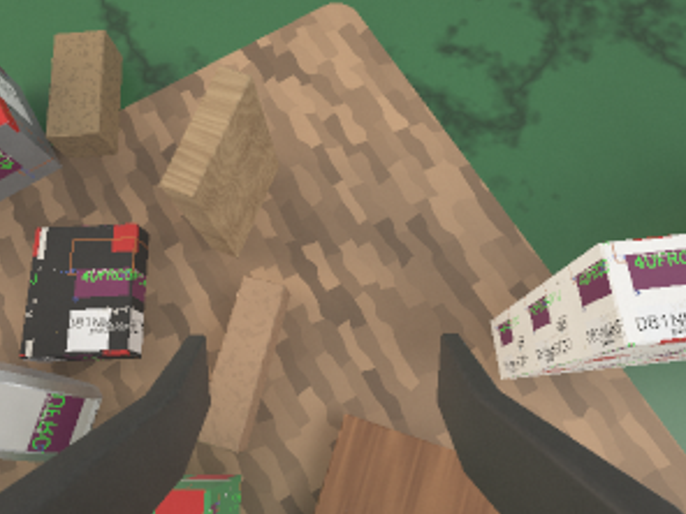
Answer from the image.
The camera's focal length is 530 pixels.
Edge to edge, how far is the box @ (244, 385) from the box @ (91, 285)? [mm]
49 millimetres.
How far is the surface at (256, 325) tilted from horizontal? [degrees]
0 deg.
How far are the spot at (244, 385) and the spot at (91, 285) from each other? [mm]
105 millimetres.
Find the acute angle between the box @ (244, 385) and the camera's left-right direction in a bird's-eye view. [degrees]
76 deg.
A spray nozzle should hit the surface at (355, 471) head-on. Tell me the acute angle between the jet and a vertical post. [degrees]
0 deg.
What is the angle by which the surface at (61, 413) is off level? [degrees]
67 deg.
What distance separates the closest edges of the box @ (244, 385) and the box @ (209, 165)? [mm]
19 millimetres.
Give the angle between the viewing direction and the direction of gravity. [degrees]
17 deg.
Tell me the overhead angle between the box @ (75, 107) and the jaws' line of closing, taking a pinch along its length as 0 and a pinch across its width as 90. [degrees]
87 deg.
